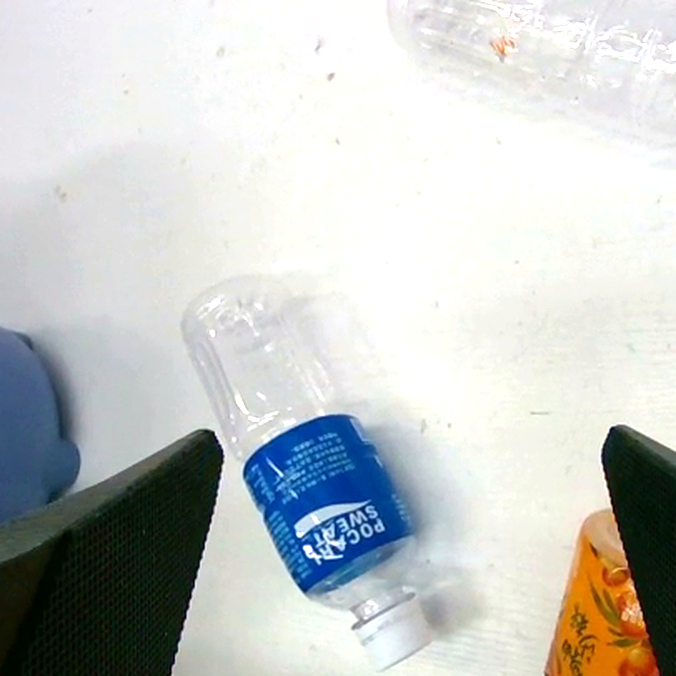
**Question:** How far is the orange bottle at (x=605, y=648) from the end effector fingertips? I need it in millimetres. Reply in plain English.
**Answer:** The distance from the fingertips to the orange bottle at (x=605, y=648) is 128 mm.

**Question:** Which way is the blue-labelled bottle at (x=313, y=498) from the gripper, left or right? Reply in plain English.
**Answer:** Relative to the end effector, the blue-labelled bottle at (x=313, y=498) falls on the left.

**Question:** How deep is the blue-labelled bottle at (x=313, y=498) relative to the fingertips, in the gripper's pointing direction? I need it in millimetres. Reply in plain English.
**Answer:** Counting only the direction the gripper points, the blue-labelled bottle at (x=313, y=498) is ahead of the jaw tips by 55 mm.

